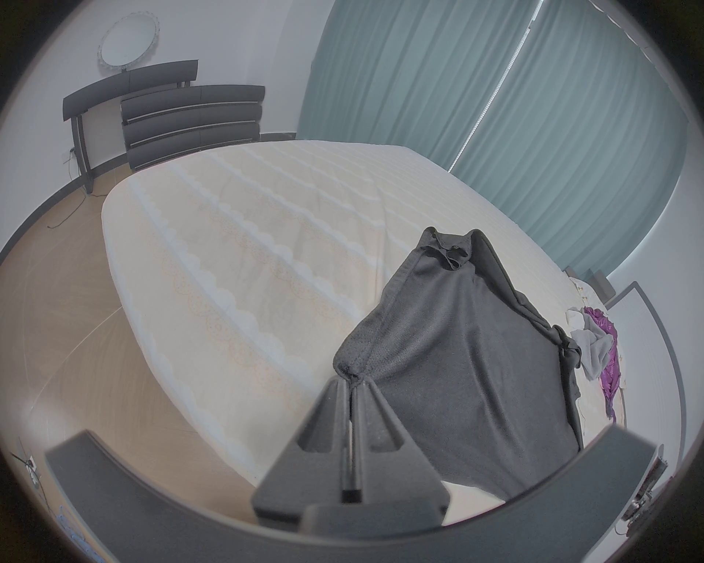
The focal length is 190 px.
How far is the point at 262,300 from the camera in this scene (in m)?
0.158

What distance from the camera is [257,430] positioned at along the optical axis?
101 mm

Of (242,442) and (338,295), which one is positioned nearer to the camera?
(242,442)

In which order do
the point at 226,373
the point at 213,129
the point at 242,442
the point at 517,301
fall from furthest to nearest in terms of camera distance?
the point at 213,129 → the point at 517,301 → the point at 226,373 → the point at 242,442

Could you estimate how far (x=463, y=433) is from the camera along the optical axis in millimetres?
122

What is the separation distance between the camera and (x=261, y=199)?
0.793 ft

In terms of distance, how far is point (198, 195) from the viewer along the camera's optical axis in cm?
20.6

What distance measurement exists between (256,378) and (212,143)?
195.5 centimetres

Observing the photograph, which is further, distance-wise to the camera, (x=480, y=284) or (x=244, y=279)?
(x=480, y=284)

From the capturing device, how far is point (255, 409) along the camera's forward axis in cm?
10.9

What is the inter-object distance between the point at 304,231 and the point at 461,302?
216 mm

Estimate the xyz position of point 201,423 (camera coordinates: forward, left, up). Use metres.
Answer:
(0.092, 0.106, -0.101)

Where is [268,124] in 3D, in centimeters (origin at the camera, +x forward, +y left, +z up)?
(147.2, 82.9, 156.8)

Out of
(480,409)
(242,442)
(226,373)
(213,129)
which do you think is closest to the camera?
(242,442)

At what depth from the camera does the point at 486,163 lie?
1089 millimetres

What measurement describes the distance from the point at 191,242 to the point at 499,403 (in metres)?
0.360

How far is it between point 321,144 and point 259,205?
0.428m

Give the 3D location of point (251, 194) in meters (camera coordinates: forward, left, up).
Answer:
(0.243, 0.145, 0.127)

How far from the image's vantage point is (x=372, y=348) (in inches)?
5.52

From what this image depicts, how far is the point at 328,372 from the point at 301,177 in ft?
1.083

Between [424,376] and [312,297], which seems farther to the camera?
[312,297]

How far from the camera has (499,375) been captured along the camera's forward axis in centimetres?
16.4

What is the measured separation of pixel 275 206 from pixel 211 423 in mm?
252
